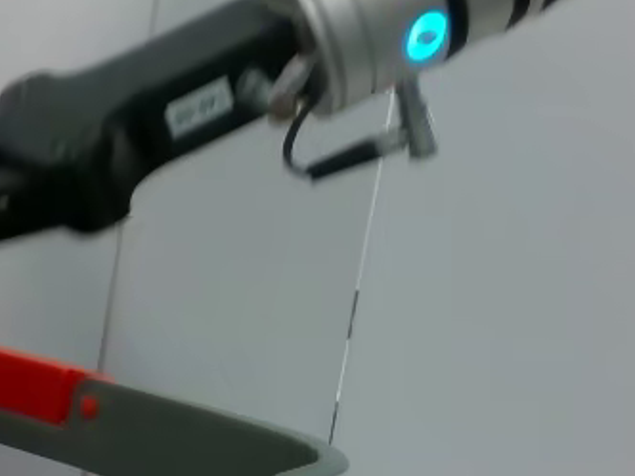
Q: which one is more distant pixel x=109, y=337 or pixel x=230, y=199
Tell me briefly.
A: Probably pixel x=230, y=199.
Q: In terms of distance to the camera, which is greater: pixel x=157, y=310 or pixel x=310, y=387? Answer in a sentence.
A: The more distant is pixel x=310, y=387.
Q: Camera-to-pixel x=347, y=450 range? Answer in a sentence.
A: It's roughly 100.3 centimetres from the lens.
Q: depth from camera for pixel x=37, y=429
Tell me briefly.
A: 45.2 centimetres, roughly.
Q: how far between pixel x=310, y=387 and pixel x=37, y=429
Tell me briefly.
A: Somewhere around 51.1 centimetres.
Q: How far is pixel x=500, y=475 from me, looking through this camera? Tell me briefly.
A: Estimated at 94.6 centimetres.
